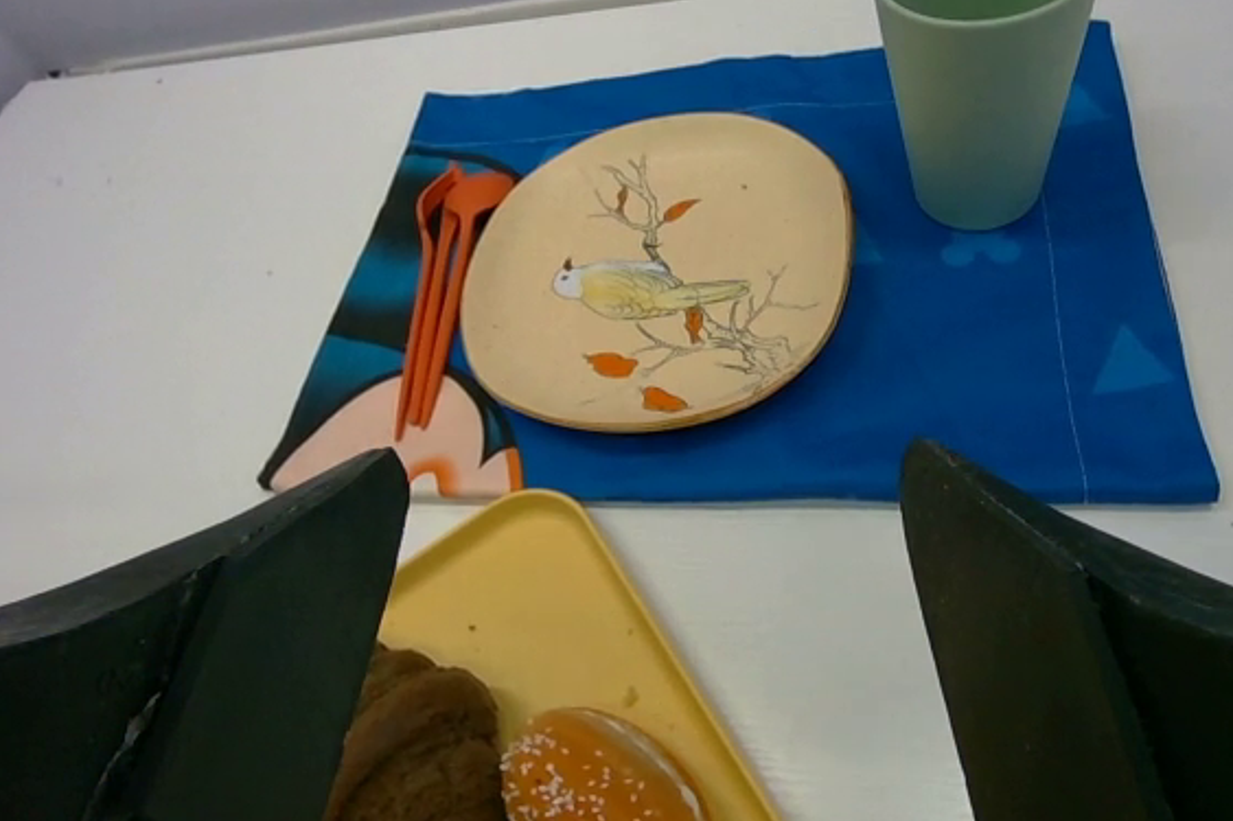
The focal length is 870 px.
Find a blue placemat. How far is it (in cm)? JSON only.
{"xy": [1019, 347], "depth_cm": 37.1}
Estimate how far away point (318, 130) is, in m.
0.605
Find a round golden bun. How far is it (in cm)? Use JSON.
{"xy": [596, 795], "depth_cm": 26.8}
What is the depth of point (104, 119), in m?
0.693
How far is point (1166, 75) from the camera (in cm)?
44.6
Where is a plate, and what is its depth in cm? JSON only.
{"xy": [660, 276], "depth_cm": 43.6}
